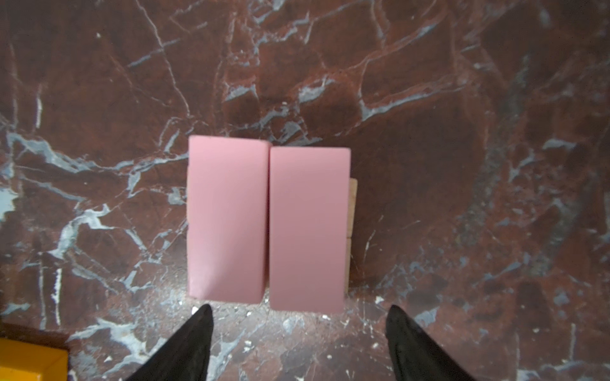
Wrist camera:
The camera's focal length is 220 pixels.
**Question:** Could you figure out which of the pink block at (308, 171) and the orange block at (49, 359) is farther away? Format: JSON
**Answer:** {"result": "orange block"}

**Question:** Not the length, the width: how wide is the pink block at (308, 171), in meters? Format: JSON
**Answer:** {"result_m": 0.029}

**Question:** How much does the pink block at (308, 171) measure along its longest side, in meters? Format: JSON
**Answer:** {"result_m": 0.060}

